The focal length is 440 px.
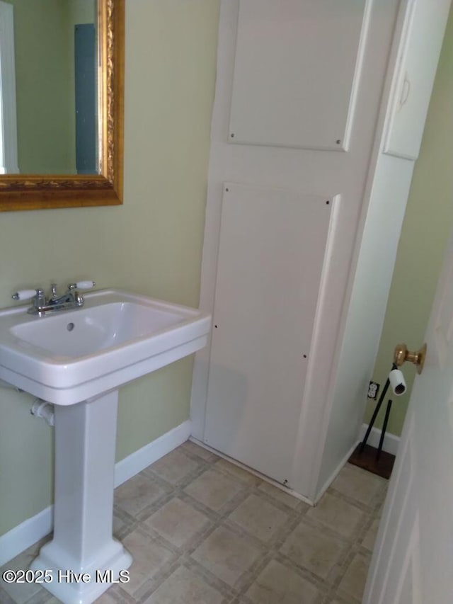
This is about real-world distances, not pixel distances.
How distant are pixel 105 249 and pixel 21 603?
1116mm

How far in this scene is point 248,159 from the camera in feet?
5.69

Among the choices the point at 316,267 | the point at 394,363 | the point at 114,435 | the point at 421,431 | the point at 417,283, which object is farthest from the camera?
the point at 417,283

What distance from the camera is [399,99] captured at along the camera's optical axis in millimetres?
1471

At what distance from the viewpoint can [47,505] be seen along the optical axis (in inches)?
60.7

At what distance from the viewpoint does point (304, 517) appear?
1772 millimetres

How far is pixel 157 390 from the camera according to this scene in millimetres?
1919

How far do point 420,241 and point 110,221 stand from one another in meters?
1.35

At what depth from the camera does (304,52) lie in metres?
1.52

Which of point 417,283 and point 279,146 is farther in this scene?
point 417,283

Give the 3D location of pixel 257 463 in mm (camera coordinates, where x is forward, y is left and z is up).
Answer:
(1961, -139, -715)

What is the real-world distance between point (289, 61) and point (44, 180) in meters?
0.94

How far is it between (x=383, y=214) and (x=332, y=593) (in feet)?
4.40

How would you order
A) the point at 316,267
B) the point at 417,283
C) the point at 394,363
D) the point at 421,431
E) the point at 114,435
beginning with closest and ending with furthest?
1. the point at 421,431
2. the point at 394,363
3. the point at 114,435
4. the point at 316,267
5. the point at 417,283

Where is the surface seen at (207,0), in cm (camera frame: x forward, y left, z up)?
(164, 7, 112)

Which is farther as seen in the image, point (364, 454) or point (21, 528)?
point (364, 454)

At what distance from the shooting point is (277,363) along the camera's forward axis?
5.91ft

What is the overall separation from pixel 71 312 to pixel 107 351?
35 centimetres

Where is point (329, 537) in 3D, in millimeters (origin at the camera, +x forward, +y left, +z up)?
(1687, -392, -895)

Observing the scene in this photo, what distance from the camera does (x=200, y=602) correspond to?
139 centimetres

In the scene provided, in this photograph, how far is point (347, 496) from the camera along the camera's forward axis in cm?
192

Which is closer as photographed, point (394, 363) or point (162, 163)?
point (394, 363)

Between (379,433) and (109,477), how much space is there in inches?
56.4
